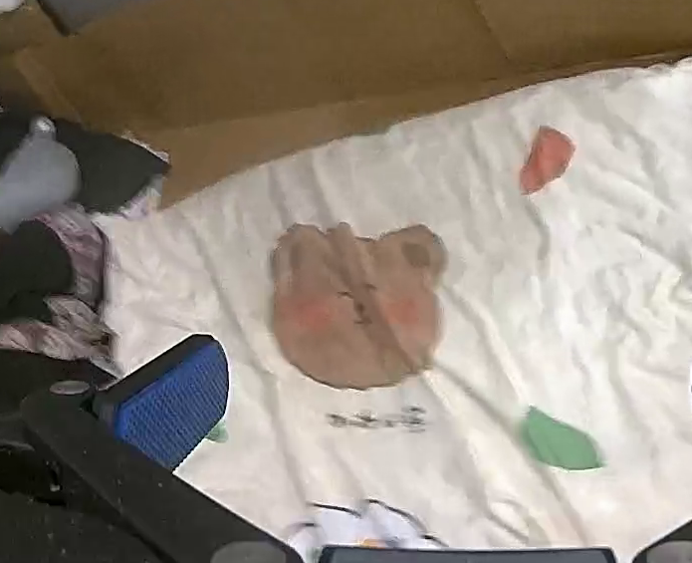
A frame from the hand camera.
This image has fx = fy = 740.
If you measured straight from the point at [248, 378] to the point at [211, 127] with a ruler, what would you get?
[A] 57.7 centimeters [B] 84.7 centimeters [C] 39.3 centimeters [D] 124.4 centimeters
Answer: C
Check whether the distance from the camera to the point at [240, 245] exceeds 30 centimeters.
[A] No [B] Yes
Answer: B
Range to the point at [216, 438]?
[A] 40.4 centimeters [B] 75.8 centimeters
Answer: B
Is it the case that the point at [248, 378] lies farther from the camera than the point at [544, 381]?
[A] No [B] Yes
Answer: B
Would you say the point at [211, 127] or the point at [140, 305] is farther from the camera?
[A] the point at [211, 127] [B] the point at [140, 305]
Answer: A
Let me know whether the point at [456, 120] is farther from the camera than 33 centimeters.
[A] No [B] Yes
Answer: B
